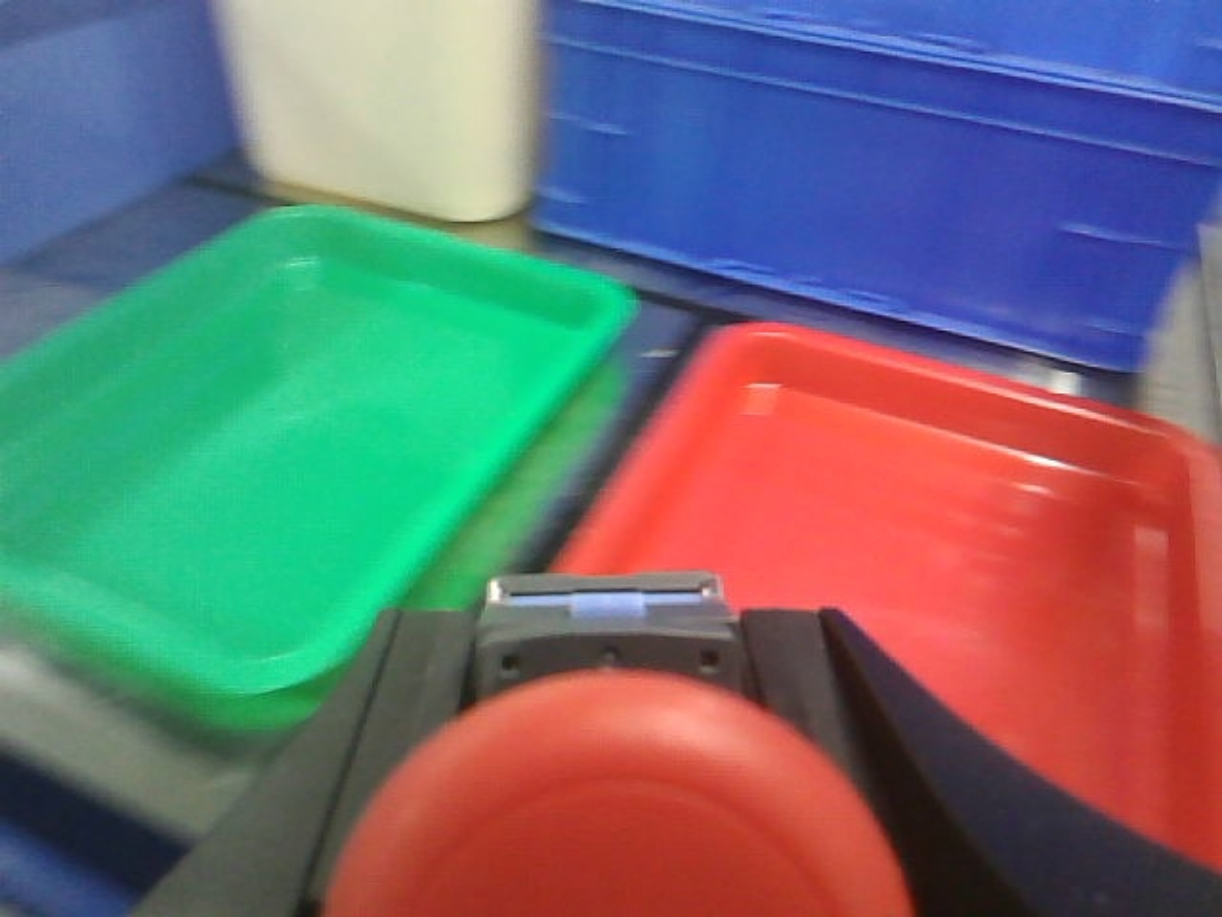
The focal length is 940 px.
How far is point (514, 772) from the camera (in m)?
0.08
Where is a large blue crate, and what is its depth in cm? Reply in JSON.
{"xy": [978, 195], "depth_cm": 54.2}
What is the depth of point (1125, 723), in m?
0.37
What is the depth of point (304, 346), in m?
0.55
